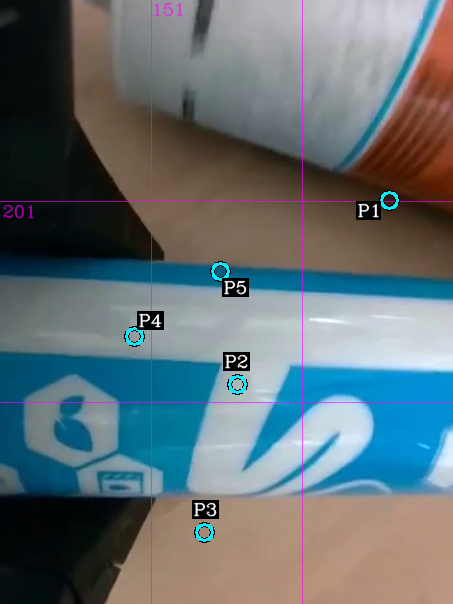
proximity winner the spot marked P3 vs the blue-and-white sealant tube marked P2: blue-and-white sealant tube marked P2
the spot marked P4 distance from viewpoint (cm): 6.2
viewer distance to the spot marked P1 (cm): 11.2
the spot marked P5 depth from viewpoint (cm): 7.1
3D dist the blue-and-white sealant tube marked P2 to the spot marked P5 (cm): 2.0
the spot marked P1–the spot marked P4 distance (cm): 8.4
